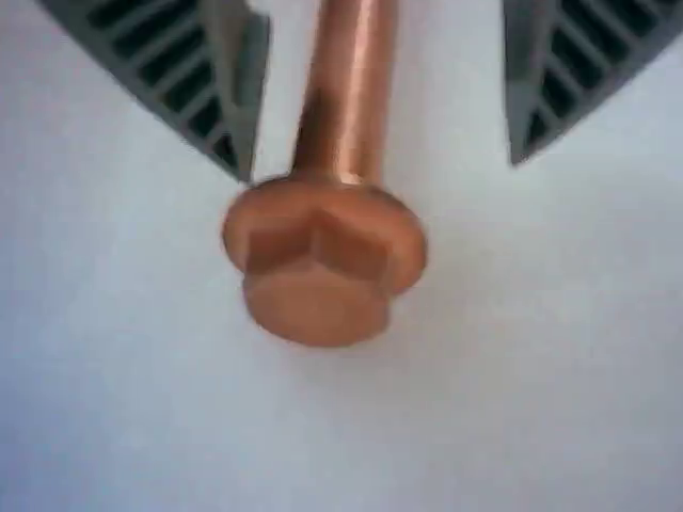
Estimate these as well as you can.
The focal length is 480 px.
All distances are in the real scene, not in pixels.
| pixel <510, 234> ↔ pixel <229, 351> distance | 0.098 meters. |
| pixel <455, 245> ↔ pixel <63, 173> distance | 0.113 meters. |
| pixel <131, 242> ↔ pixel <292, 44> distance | 0.074 meters. |
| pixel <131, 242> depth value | 0.144 meters. |
